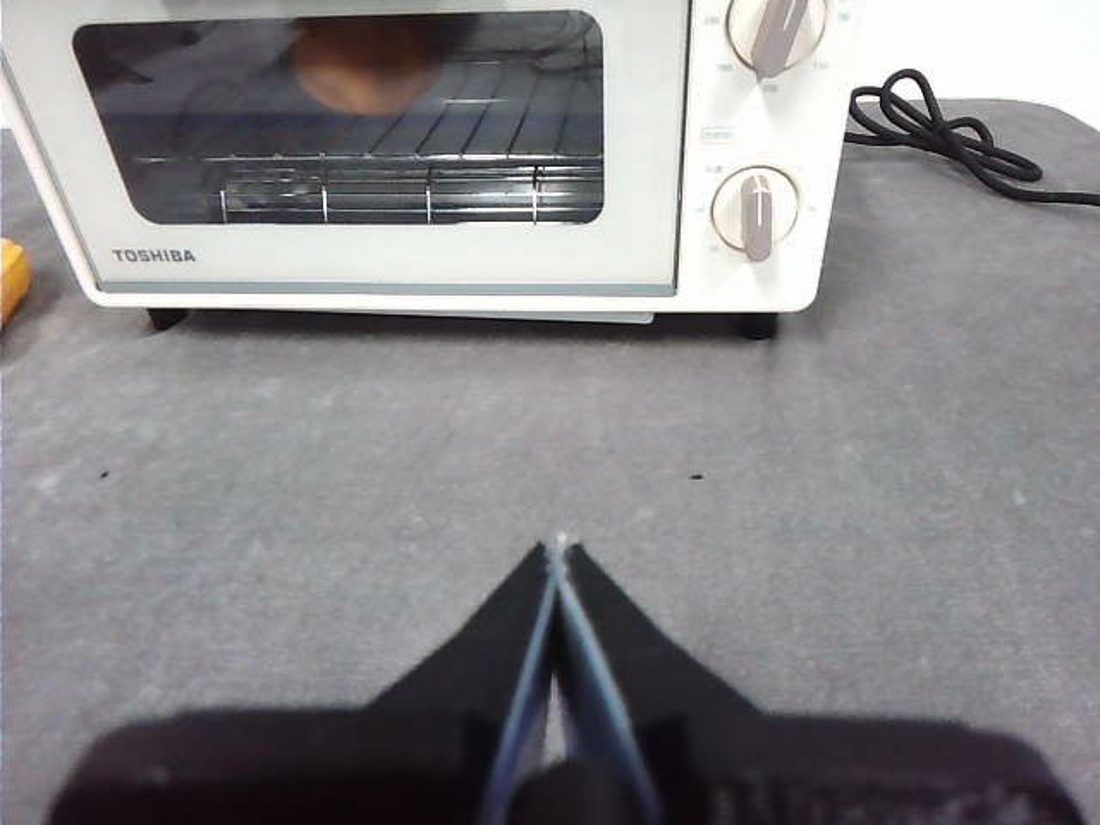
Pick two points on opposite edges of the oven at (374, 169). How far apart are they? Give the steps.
Physical span ≈ 35.9 cm
Edges: (30, 169), (837, 169)
Span in the image = 837 − 30 = 807 px
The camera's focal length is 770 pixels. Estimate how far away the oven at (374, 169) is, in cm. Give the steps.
Distance = focal length × physical span / span in the image = 770 × 35.9 / 807 = 34.3 cm
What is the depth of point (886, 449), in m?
0.33
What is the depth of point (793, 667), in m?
0.24
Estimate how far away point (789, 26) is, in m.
0.28
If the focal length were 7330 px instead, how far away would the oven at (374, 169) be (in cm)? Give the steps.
Distance = focal length × physical span / span in the image = 7330 × 35.9 / 807 = 326.1 cm
